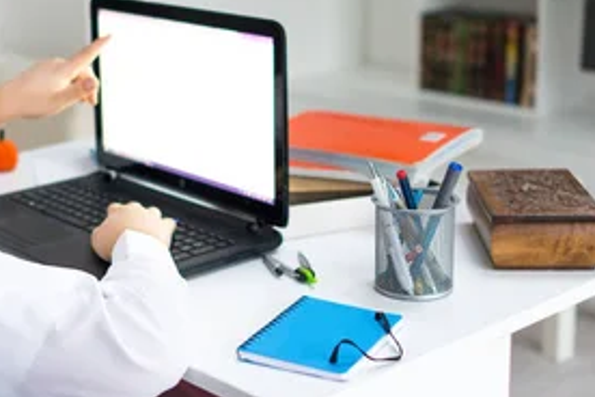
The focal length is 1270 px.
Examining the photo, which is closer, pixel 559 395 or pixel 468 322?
pixel 468 322

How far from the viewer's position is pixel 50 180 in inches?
81.8

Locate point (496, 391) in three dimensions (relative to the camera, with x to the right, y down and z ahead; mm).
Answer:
(247, 240, 1637)

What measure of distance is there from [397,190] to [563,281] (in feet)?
0.78

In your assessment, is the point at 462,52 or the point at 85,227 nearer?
the point at 85,227

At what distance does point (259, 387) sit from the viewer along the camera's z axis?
4.44 ft

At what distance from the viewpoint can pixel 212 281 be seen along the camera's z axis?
164cm

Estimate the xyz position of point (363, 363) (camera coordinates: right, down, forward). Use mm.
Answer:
(70, 178, 1398)

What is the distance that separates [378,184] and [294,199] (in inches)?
13.3

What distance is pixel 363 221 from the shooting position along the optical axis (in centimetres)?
186

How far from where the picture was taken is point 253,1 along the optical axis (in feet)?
13.2

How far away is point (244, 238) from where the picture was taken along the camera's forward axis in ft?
5.68

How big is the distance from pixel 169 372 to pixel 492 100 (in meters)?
2.56

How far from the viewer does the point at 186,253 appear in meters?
1.66

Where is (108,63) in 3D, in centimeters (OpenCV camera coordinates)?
(-30, -21, 197)

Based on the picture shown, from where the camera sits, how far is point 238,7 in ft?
13.1

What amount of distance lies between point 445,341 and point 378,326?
0.08 metres

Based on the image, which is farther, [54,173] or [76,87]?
[54,173]

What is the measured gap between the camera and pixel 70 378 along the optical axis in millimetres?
1326

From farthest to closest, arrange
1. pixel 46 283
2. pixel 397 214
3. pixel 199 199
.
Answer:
1. pixel 199 199
2. pixel 397 214
3. pixel 46 283

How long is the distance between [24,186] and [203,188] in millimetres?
389

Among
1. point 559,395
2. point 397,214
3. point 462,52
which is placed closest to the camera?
point 397,214

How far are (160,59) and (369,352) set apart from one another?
623 mm
